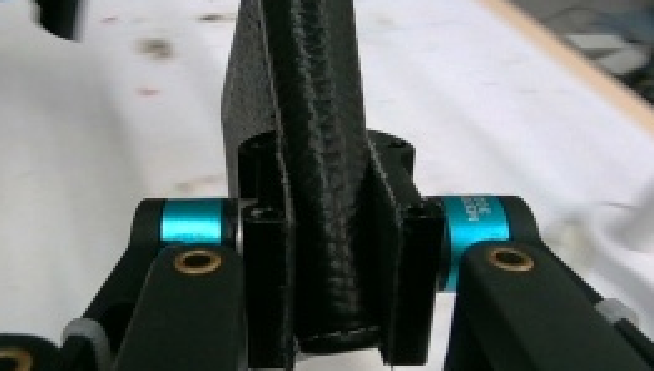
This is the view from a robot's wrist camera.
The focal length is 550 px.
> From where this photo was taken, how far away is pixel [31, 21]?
390 mm
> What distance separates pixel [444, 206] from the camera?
94 mm
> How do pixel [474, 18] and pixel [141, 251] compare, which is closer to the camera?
Pixel [141, 251]
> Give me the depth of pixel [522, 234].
90 mm
